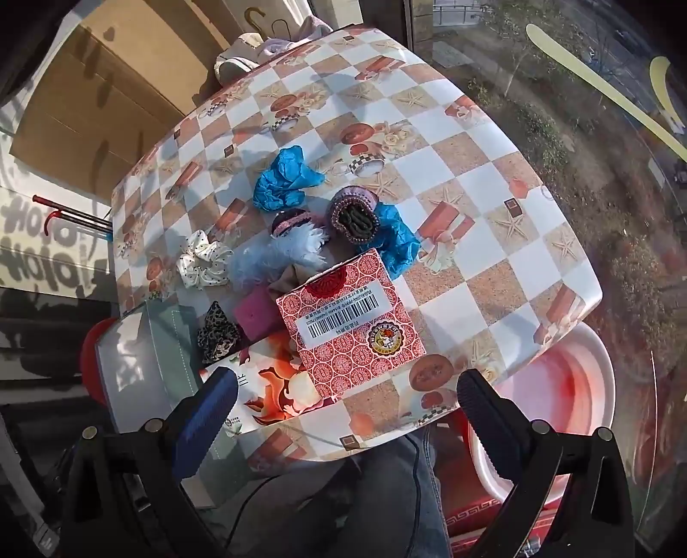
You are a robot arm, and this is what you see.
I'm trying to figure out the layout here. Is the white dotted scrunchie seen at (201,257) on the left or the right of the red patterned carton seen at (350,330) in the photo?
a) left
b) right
a
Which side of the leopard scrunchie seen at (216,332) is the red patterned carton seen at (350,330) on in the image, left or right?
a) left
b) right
b
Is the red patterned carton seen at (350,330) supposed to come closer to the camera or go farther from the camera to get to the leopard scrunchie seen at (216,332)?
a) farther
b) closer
a
